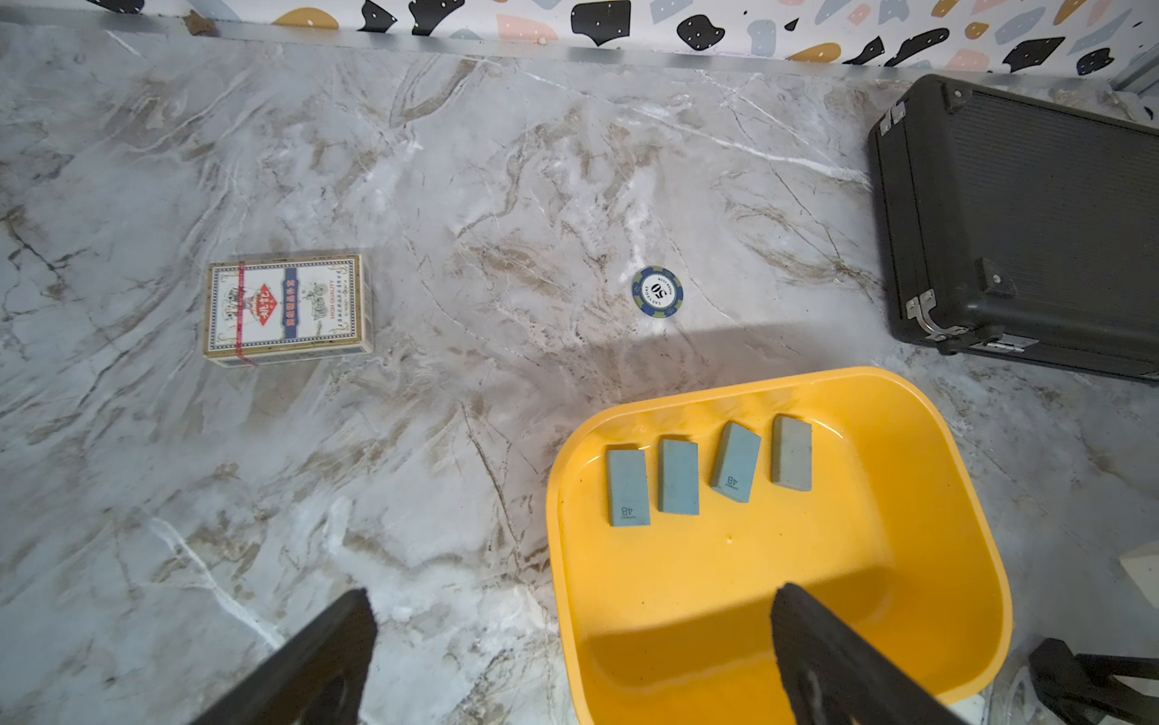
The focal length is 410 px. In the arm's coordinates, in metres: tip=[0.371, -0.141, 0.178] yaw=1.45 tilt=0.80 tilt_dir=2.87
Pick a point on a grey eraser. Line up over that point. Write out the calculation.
Grey eraser: at (791, 431)
Going straight down, the gripper lands at: (531, 554)
Offset right in the image: about 0.176 m
Offset up in the image: about 0.073 m
Image right, in the arm's axes = (cos(yaw), sin(yaw)) = (cos(1.45), sin(1.45)) = (0.121, 0.993)
Image up, in the arm's axes = (-sin(yaw), cos(yaw)) = (-0.993, 0.121)
Move = offset right * image right + offset up * image up = 0.176 * (0.121, 0.993) + 0.073 * (-0.993, 0.121) = (-0.051, 0.184) m
New position = tip + move = (0.371, -0.141) + (-0.051, 0.184) = (0.320, 0.043) m
Length of the move = sqrt((-0.051)^2 + 0.184^2) = 0.191 m
Lined up before moving (within 0.02 m)? 0.191 >= 0.02, so no
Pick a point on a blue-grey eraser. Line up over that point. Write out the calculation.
Blue-grey eraser: at (734, 474)
Going straight down, the gripper lands at: (531, 554)
Offset right in the image: about 0.130 m
Offset up in the image: about 0.045 m
Image right, in the arm's axes = (cos(yaw), sin(yaw)) = (cos(1.45), sin(1.45)) = (0.121, 0.993)
Image up, in the arm's axes = (-sin(yaw), cos(yaw)) = (-0.993, 0.121)
Move = offset right * image right + offset up * image up = 0.130 * (0.121, 0.993) + 0.045 * (-0.993, 0.121) = (-0.029, 0.135) m
New position = tip + move = (0.371, -0.141) + (-0.029, 0.135) = (0.342, -0.006) m
Length of the move = sqrt((-0.029)^2 + 0.135^2) = 0.138 m
Lined up before moving (within 0.02 m)? 0.138 >= 0.02, so no
